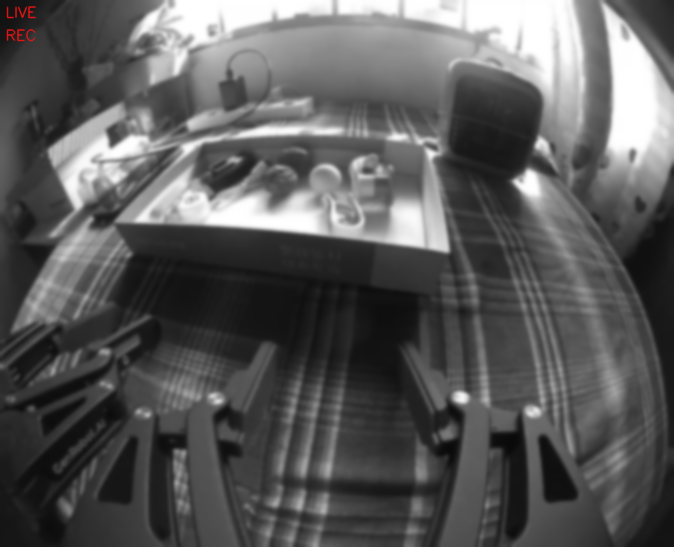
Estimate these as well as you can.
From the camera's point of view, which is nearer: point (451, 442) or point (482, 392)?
point (451, 442)

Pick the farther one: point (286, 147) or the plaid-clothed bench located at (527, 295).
point (286, 147)

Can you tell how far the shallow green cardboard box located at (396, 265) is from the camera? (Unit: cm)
13.4 cm

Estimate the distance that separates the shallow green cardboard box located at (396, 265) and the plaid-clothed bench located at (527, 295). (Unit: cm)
10.3 cm

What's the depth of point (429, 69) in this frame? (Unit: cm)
38.2 cm

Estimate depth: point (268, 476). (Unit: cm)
8.8 cm

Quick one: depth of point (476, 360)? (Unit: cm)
12.0 cm

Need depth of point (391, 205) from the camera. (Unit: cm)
19.4 cm

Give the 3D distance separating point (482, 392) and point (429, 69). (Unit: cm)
58.9 cm

